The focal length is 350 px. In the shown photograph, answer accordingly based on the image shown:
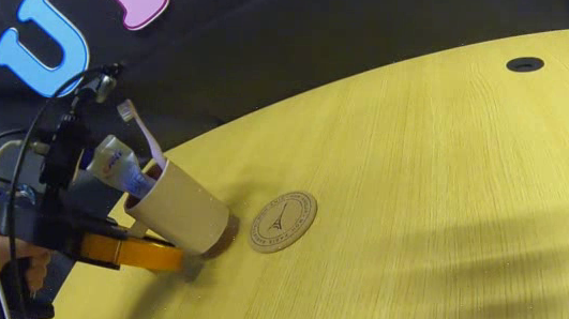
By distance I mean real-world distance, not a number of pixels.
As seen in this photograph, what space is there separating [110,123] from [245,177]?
53.0 centimetres

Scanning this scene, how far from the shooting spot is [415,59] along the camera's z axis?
565 millimetres

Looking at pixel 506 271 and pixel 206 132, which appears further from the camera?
pixel 206 132

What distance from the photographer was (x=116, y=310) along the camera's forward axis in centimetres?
43.1

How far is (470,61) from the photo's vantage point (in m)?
0.46

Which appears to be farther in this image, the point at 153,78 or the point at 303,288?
the point at 153,78

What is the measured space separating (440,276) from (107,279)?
1.832 feet

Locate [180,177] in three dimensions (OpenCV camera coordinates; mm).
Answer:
(-116, 19, 373)

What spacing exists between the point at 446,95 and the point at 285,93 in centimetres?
35.3

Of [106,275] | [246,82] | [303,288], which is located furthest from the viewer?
[246,82]

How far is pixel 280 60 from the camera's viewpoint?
62.9cm

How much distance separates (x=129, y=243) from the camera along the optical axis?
0.32 m

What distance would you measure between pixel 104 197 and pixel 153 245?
2.761 ft

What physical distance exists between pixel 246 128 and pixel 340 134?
0.28m

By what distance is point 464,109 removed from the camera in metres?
0.37

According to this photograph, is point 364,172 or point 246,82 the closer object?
point 364,172

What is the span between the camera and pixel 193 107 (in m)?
0.76

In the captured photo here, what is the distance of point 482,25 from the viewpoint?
0.47m

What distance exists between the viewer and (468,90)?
0.40 metres

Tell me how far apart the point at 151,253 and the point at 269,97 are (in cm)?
46.6

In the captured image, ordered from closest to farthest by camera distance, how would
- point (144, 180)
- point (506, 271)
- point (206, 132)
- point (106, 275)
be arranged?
point (506, 271), point (144, 180), point (106, 275), point (206, 132)

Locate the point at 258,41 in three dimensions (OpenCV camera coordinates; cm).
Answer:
(-5.2, -24.7, 59.8)

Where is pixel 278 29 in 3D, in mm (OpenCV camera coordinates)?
(-18, -263, 573)
